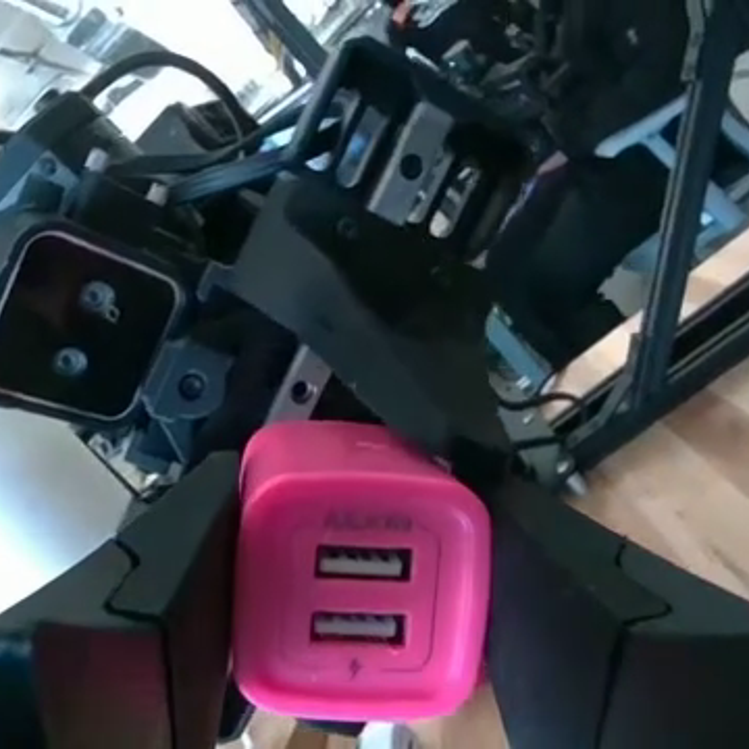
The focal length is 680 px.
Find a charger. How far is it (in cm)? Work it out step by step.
Location: (363, 566)
Endpoints: (238, 566), (488, 579)
Size in the image = √((488 - 238)² + (579 - 566)²) = 250 px
Physical size ≈ 3.1 cm
Distance = focal length · physical size / size in the image = 680 · 3.1 / 250 = 8.4 cm
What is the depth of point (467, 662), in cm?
8.3
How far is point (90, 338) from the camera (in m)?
0.17
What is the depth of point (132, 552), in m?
0.07
